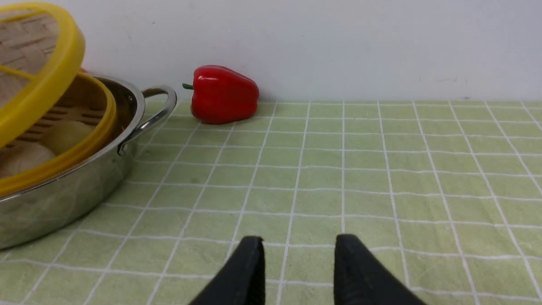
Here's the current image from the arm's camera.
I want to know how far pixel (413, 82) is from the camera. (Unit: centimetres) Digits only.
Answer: 54.8
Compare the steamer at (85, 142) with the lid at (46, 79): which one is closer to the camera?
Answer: lid
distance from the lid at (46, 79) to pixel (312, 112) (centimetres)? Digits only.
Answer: 33.8
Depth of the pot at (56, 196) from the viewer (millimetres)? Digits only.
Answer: 345
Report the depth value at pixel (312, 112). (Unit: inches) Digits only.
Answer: 22.2
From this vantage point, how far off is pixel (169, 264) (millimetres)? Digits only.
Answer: 333
